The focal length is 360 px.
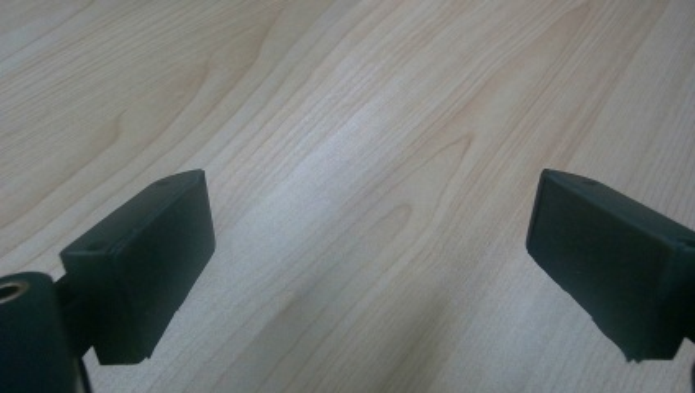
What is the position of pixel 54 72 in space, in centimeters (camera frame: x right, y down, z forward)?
(-15.0, -6.4, 18.1)

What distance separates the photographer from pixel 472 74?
0.19 m

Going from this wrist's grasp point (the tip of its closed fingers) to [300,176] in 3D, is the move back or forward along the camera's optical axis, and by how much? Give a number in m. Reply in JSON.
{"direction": "forward", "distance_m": 0.046}

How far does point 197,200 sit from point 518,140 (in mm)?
145

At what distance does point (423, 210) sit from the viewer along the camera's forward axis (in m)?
0.15

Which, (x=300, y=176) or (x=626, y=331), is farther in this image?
(x=300, y=176)

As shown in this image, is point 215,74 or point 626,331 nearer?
point 626,331

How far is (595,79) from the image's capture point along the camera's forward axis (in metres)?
0.19

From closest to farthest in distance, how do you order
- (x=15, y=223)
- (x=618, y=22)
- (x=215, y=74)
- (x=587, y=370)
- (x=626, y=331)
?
(x=626, y=331) < (x=587, y=370) < (x=15, y=223) < (x=215, y=74) < (x=618, y=22)

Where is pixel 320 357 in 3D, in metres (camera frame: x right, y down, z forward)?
(-0.009, 0.054, 0.118)

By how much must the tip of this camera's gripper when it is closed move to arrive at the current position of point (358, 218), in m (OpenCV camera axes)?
(0.000, 0.013, 0.037)

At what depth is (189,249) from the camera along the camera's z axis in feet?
0.27

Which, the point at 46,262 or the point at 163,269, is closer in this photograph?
the point at 163,269

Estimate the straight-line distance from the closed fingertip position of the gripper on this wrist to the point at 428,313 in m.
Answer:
0.06

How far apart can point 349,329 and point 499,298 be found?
0.182 feet

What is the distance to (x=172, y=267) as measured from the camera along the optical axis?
0.08 metres

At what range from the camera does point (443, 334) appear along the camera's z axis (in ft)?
0.40

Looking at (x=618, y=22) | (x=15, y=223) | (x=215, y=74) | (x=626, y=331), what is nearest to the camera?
(x=626, y=331)

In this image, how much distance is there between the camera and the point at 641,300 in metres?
0.07

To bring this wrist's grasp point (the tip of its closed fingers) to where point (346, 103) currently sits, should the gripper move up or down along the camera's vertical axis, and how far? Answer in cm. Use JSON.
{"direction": "up", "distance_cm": 4.1}

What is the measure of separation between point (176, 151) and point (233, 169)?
2.9cm

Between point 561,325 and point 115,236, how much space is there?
138mm

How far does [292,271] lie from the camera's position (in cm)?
13.3

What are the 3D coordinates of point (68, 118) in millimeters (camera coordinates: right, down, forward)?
(-132, -37, 167)

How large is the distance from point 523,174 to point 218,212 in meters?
0.13

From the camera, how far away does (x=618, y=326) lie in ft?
0.23

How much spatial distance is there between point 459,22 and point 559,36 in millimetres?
58
